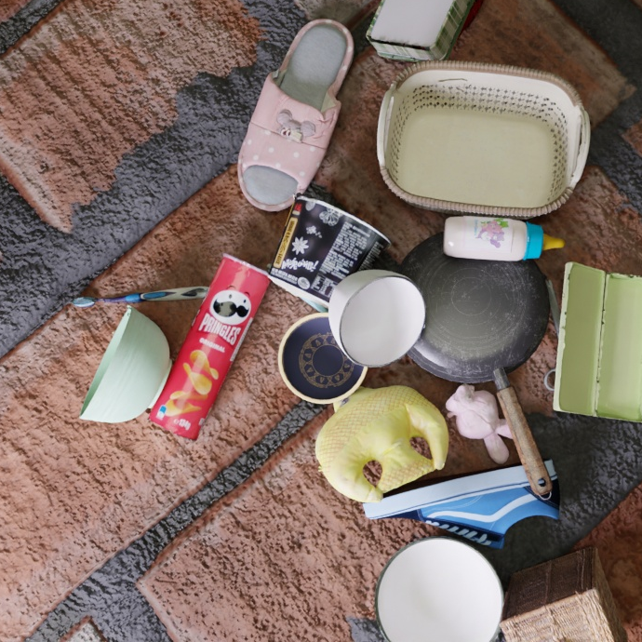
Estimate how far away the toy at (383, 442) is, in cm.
105.2
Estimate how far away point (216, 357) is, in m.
1.05
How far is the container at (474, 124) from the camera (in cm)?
106.2
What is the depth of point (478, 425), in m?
1.05
